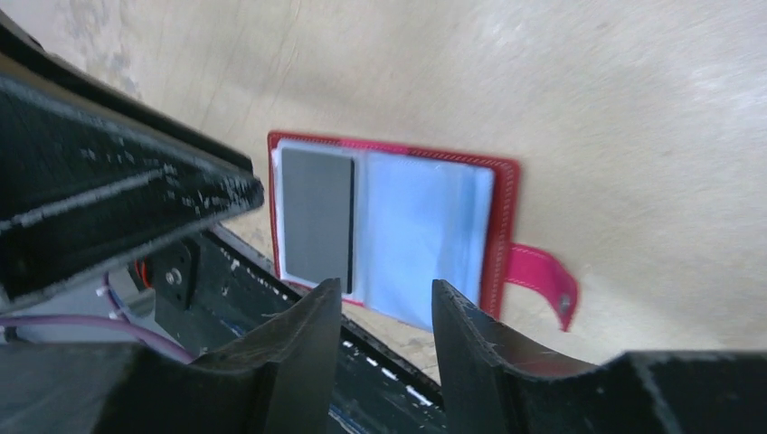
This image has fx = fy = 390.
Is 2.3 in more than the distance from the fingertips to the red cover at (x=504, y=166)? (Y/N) N
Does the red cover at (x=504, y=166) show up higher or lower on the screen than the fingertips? higher
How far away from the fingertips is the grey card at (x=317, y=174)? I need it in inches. 4.3 in
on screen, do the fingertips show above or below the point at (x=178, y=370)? above
